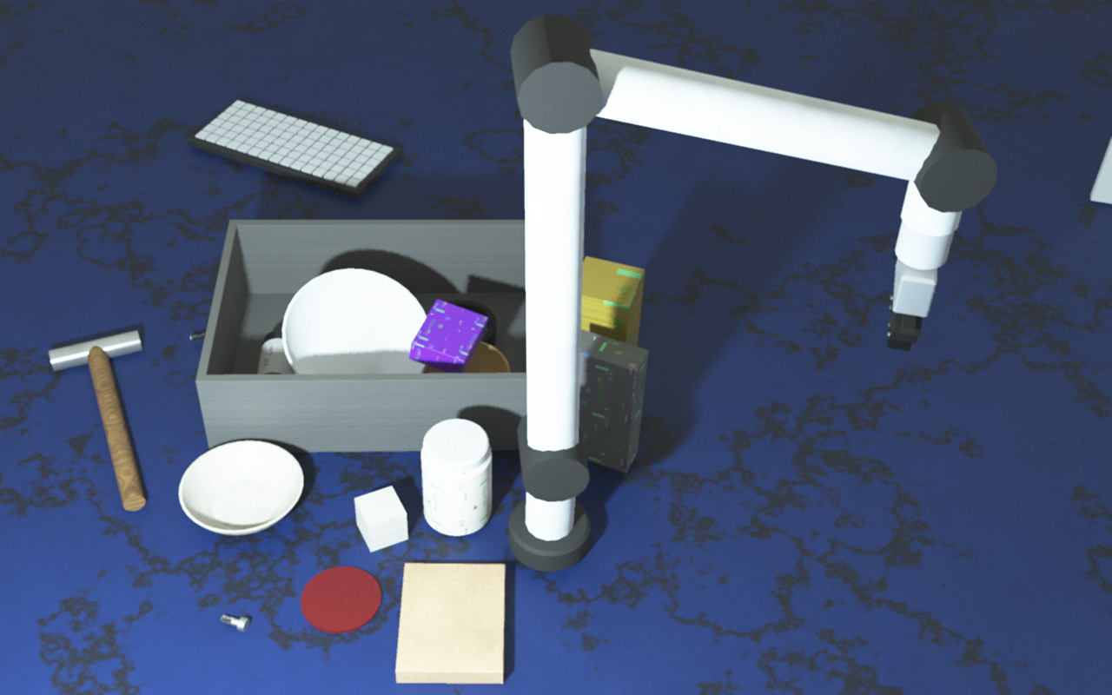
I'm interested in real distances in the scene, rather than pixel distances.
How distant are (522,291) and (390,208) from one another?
269mm

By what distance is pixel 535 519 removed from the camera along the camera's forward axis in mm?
1512

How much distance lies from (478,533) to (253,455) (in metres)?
0.284

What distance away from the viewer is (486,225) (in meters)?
1.803

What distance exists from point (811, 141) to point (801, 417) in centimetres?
60.4

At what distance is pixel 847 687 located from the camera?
4.729 feet

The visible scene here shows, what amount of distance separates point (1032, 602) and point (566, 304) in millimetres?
654

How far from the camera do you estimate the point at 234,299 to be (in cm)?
176.3

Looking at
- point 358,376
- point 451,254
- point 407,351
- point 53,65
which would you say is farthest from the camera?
point 53,65

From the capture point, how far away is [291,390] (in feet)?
5.213

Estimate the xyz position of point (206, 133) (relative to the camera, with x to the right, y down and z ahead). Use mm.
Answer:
(-535, -328, 2114)

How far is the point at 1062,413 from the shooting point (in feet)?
5.749

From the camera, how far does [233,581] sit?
151.5 cm

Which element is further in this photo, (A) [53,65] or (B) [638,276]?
(A) [53,65]

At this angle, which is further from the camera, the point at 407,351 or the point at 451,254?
the point at 451,254

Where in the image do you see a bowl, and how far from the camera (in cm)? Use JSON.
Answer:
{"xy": [241, 487], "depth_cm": 160.9}

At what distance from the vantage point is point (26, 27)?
2.357m

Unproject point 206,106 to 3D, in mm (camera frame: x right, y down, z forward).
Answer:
(-557, -384, 2198)
